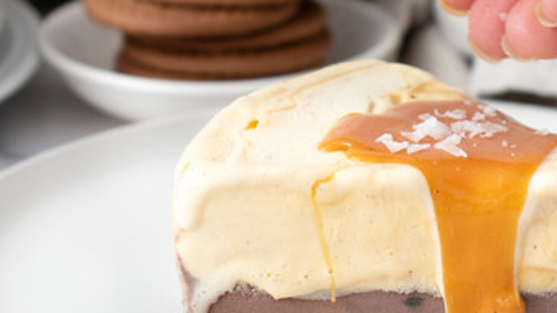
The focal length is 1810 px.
please estimate depth for the round chocolate cookie at (x=175, y=15)
Report lengths in cm. Return JSON. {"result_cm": 50.2}
Is it the point at (x=63, y=247) or the point at (x=382, y=135) that's closer to the camera? Return JSON. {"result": "point at (x=382, y=135)"}
Estimate the camera's range to the white dessert plate at (x=116, y=310). Report lengths in cm. Return JSON. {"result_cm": 41.3}
How far is the ice cream cake at (x=434, y=254) from where the picture was taken (cm)? Return JSON. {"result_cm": 37.3}
How much distance separates the camera from the point at (x=190, y=182) (cm)? Return JSON. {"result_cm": 37.2}
